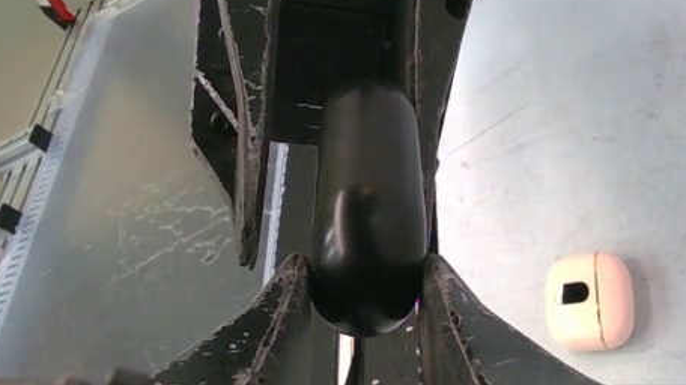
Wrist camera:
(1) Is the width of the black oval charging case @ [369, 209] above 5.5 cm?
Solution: no
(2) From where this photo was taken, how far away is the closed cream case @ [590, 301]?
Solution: Somewhere near 33.5 cm.
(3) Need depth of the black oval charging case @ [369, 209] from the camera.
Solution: About 12.7 cm.
